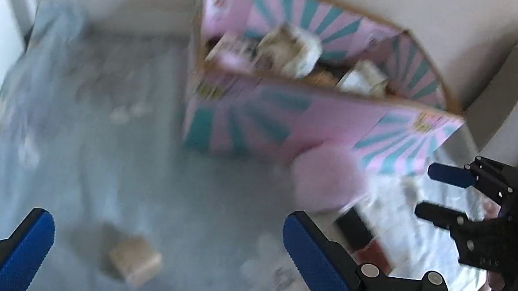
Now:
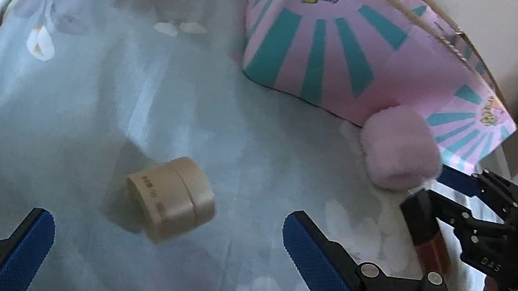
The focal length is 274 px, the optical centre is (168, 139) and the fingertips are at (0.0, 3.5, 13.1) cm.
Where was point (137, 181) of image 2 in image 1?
[112, 256]
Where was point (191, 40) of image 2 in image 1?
[141, 122]
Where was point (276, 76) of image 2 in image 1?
[209, 144]
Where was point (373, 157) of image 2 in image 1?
[301, 190]
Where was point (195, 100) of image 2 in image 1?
[148, 178]
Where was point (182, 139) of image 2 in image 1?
[142, 212]
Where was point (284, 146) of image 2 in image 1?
[220, 200]
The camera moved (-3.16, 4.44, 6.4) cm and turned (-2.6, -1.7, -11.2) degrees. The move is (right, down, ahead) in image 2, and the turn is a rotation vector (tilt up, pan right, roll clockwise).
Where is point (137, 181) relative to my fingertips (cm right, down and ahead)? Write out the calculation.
Same point in image 1: (112, 256)
Lens distortion: too large to triangulate
Depth ≈ 11.1 cm
Right of the camera = (x − centre x) × depth ÷ focal length = (137 − 168) × 11.1 ÷ 274 = -1.3 cm
Down from the camera = (y − centre y) × depth ÷ focal length = (181 − 139) × 11.1 ÷ 274 = 1.7 cm
Offset = (right, down, depth) − fingertips = (-1.3, 1.7, 11.1) − (0.0, 3.5, 13.1) = (-1.3, -1.8, -2.0) cm
Between the fingers? no
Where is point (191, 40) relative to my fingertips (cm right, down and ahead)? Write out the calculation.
Same point in image 1: (141, 122)
Lens distortion: too large to triangulate
Depth ≈ 19.6 cm
Right of the camera ≈ 1.8 cm
Down from the camera ≈ -7.5 cm
Offset = (right, down, depth) − fingertips = (1.8, -7.5, 19.6) − (0.0, 3.5, 13.1) = (1.8, -11.0, 6.5) cm
Between the fingers? no
